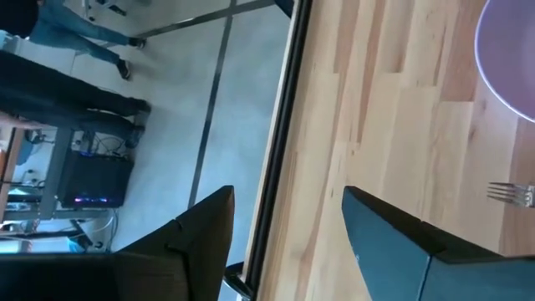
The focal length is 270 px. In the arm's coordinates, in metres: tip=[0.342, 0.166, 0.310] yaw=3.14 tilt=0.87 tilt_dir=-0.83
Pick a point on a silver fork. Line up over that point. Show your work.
Silver fork: pixel (507, 192)
Spot straight below the gripper: (431, 213)
Gap right in the picture: about 0.079 m
Gap up in the picture: about 0.022 m
Picture right, in the arm's axes = (cos(yaw), sin(yaw)) = (cos(3.14), sin(3.14)) = (-1.000, 0.002)
Picture up, in the arm's axes = (-sin(yaw), cos(yaw)) = (-0.002, -1.000)
Move = gap right * picture right + gap up * picture up = 0.079 * (-1.000, 0.002) + 0.022 * (-0.002, -1.000) = (-0.079, -0.022) m
New position = tip + move = (0.342, 0.166) + (-0.079, -0.022) = (0.263, 0.144) m
Distance to move = sqrt((-0.079)^2 + (-0.022)^2) = 0.082 m
Lined up before the move (within 0.02 m)? 0.082 >= 0.02, so no
